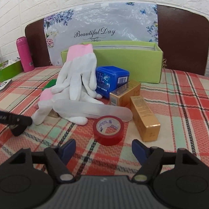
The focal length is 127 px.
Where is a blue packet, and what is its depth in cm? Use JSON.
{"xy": [111, 78], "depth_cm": 23.5}
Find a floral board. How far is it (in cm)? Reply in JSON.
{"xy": [99, 24], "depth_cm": 39.3}
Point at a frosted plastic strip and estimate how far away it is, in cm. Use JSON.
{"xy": [92, 110], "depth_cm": 21.6}
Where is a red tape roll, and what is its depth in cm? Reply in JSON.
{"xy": [108, 130], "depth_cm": 19.4}
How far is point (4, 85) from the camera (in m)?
0.393
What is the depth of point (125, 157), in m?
0.159
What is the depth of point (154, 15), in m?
0.317
